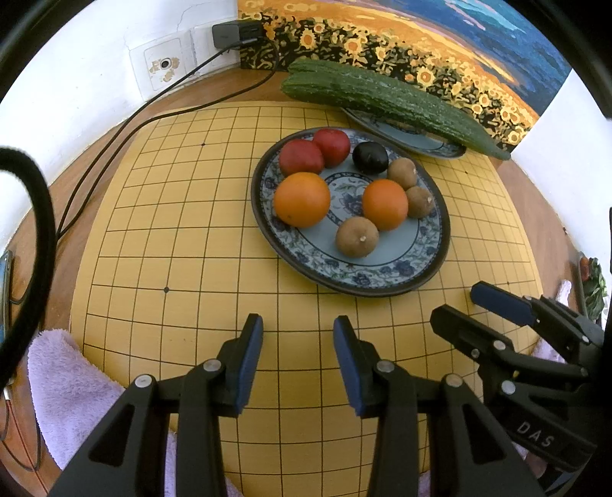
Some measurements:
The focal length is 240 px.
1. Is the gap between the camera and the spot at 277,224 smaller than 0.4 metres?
yep
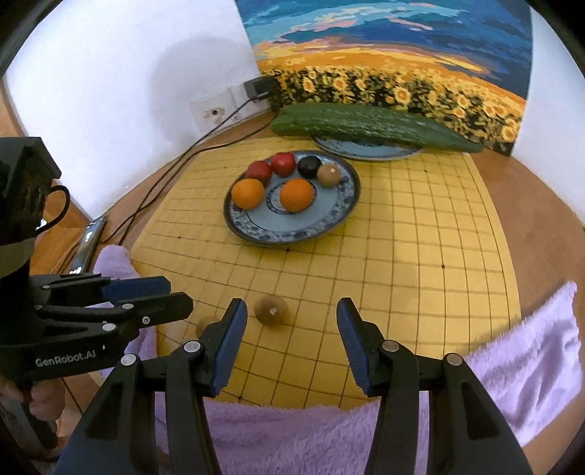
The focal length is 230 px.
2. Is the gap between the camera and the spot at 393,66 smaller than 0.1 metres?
nope
